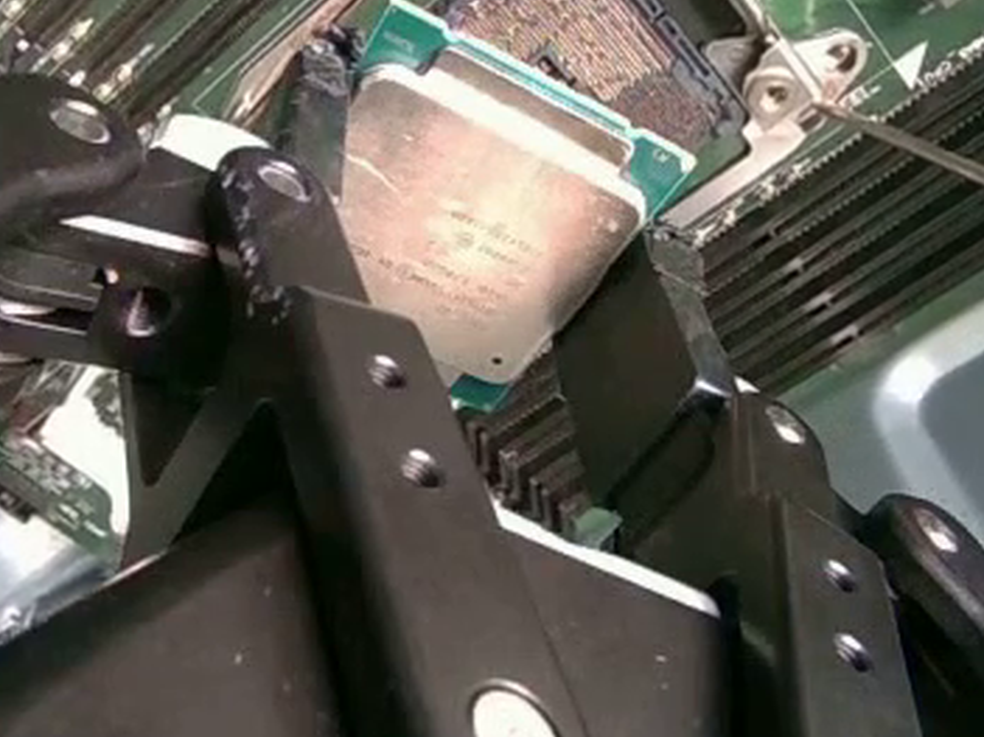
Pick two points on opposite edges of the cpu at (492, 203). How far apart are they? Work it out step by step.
True span ~ 4.2 cm
Edges: (354, 79), (589, 291)
Apparent span = sqrt((589 - 354)**2 + (291 - 79)**2) = 316 px
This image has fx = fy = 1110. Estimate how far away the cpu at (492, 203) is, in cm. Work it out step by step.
Distance from the camera = focal length * true span / apparent span = 1110 * 4.2 / 316 = 14.8 cm
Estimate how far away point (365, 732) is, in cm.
6.5
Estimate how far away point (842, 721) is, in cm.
7.7
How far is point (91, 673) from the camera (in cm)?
6.2
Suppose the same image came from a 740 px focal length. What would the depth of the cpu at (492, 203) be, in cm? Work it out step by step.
Distance from the camera = focal length * true span / apparent span = 740 * 4.2 / 316 = 9.8 cm
